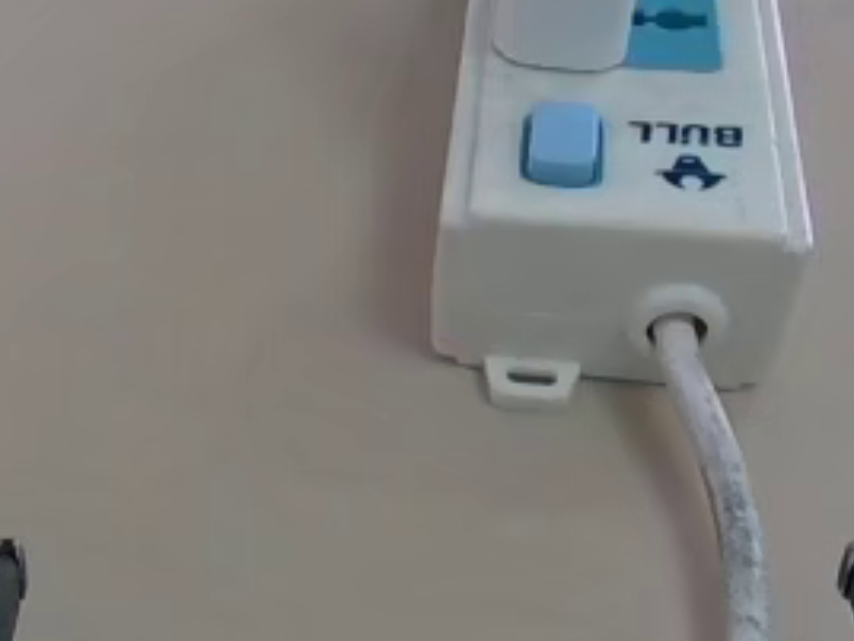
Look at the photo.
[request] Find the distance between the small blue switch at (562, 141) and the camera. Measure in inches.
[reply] About 7.7 in.
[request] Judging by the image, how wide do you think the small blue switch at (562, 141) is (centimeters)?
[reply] About 1.2 cm.
